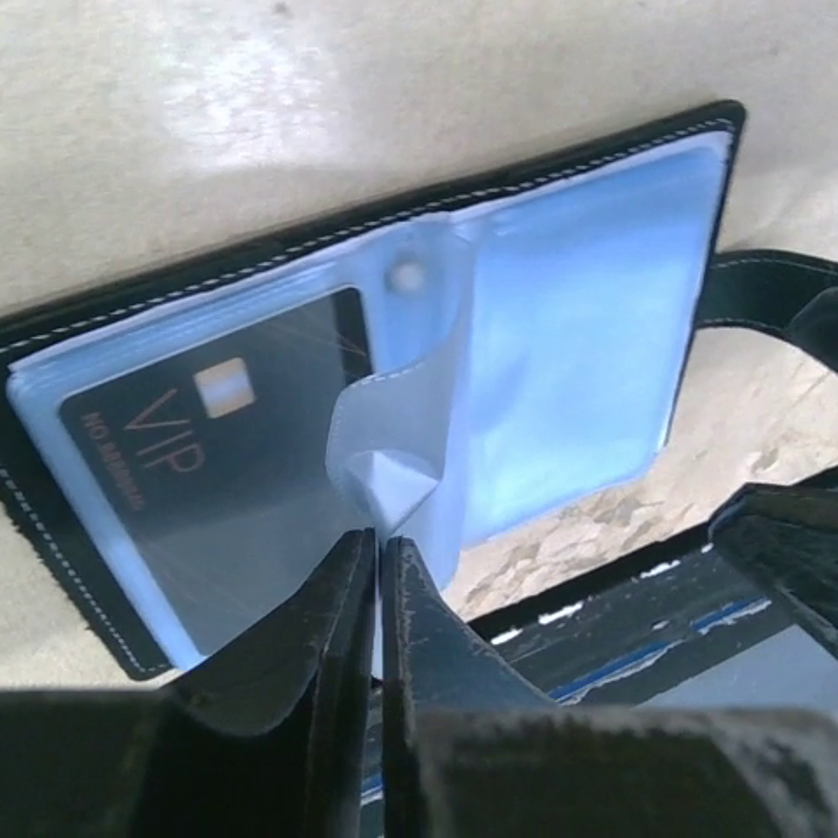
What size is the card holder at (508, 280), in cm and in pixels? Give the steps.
Real span ≈ 15.0 cm
Edge pixels: (12, 518), (695, 303)
Apparent span = √((695 - 12)² + (518 - 303)²) = 716 px
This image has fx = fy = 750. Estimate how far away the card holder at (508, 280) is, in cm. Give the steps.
Distance = focal length × real span / apparent span = 750 × 15.0 / 716 = 15.7 cm
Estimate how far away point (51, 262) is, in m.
0.113
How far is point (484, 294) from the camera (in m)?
0.147
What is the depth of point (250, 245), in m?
0.125
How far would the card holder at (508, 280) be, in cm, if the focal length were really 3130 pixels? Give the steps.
Distance = focal length × real span / apparent span = 3130 × 15.0 / 716 = 65.6 cm
